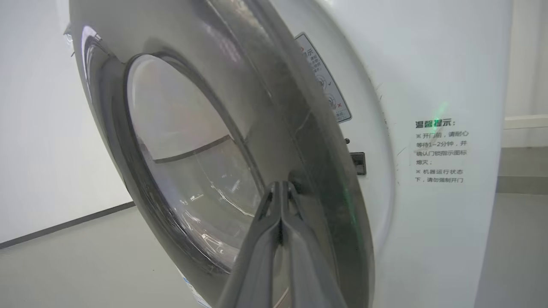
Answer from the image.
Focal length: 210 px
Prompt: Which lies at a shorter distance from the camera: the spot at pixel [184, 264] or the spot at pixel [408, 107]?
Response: the spot at pixel [408, 107]

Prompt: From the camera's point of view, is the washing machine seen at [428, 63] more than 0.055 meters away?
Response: yep

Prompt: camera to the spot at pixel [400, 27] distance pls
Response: 0.121 meters

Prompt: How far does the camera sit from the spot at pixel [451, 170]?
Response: 0.134 meters

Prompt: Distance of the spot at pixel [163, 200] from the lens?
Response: 0.373 meters

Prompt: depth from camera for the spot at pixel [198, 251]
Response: 0.365 meters

